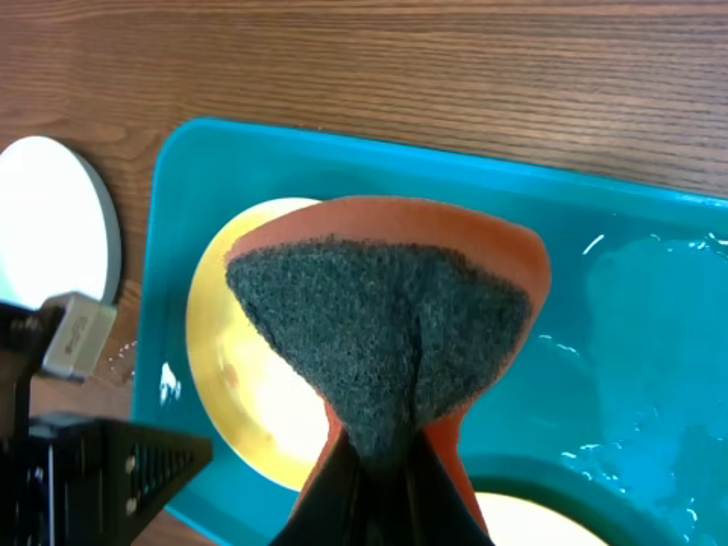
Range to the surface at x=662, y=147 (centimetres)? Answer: approx. 22.9cm
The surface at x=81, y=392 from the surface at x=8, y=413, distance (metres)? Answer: approx. 0.251m
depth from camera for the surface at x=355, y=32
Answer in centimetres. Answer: approx. 30.0cm
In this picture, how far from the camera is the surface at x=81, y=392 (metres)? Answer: approx. 0.458m
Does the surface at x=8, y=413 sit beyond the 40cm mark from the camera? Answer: no
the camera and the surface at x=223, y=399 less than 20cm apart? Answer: no
